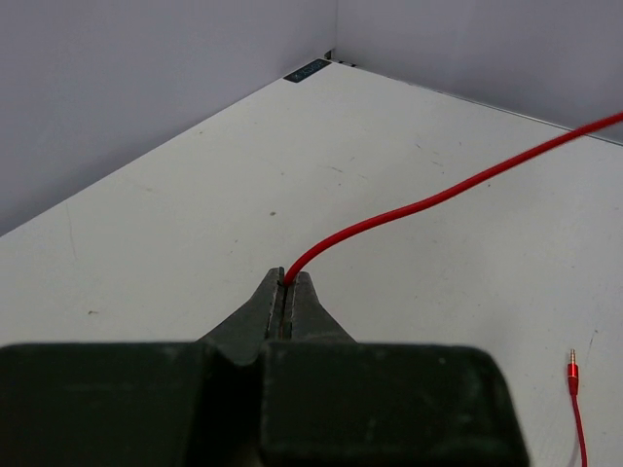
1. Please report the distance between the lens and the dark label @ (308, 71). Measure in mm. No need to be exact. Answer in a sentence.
Seen from the camera, the dark label @ (308, 71) lies at a depth of 697 mm.
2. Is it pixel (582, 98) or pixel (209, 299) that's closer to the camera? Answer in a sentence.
When pixel (582, 98) and pixel (209, 299) are compared by distance to the camera, the closer is pixel (209, 299).
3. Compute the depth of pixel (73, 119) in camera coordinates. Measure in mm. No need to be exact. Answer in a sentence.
The distance from the camera to pixel (73, 119) is 435 mm.
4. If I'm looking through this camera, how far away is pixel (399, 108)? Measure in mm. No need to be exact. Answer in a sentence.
Relative to the camera, pixel (399, 108) sits at a depth of 600 mm.
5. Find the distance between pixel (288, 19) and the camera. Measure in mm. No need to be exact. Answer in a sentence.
Pixel (288, 19) sits 650 mm from the camera.
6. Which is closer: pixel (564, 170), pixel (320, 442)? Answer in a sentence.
Between pixel (564, 170) and pixel (320, 442), the lens is nearest to pixel (320, 442).
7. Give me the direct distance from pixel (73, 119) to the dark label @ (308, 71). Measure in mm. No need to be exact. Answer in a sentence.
The estimated distance from the dark label @ (308, 71) to pixel (73, 119) is 414 mm.
